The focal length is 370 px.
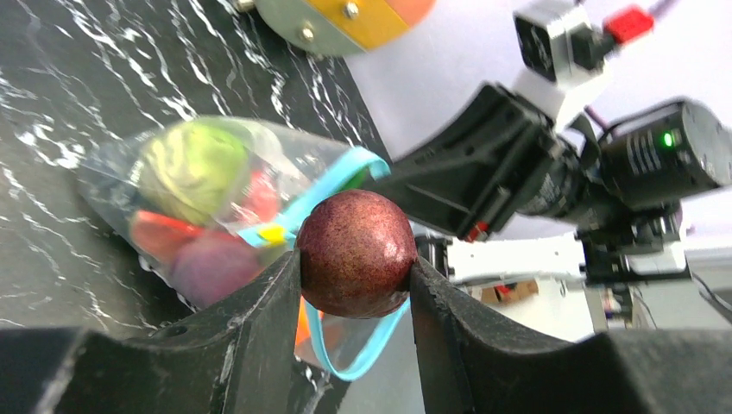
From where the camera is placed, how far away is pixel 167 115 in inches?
15.62

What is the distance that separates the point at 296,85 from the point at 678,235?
0.511 m

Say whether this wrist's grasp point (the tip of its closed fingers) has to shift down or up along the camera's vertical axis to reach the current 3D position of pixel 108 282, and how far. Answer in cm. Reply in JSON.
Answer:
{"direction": "down", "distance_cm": 4.4}

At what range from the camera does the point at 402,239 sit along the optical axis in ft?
0.445

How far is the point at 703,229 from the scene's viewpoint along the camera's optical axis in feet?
2.164

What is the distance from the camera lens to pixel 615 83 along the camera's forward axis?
60.0 cm

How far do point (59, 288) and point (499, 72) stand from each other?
0.700 metres

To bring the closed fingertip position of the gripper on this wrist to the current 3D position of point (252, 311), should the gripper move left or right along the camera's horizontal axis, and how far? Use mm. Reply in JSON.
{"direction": "left", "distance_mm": 22}

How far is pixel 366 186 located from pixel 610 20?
0.171m

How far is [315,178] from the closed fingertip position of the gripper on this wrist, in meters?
0.100

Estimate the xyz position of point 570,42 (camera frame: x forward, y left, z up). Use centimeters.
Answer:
(21.5, -12.3, 9.8)

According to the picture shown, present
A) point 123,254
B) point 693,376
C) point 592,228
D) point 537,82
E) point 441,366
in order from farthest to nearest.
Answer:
1. point 123,254
2. point 592,228
3. point 537,82
4. point 441,366
5. point 693,376

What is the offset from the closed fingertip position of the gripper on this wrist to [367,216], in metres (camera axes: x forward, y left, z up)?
(-0.016, -0.005, 0.016)

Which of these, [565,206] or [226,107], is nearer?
[565,206]

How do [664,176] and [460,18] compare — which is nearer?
[664,176]

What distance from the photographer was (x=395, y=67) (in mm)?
742

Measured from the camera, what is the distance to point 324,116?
635 millimetres

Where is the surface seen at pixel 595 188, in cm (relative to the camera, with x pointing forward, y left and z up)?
(27.5, -17.5, 1.6)

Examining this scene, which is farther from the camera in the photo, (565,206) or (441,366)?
(565,206)

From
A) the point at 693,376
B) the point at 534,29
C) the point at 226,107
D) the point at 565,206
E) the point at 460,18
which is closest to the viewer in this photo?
the point at 693,376

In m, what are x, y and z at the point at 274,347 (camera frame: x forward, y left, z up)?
(0.099, 0.023, -0.036)

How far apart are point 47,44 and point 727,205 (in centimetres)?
95.3

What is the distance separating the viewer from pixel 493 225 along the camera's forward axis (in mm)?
264

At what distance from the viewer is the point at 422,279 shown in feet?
0.364

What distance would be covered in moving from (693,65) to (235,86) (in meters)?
0.665

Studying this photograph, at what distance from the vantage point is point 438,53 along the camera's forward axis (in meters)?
0.698

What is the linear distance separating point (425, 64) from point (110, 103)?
0.546 meters
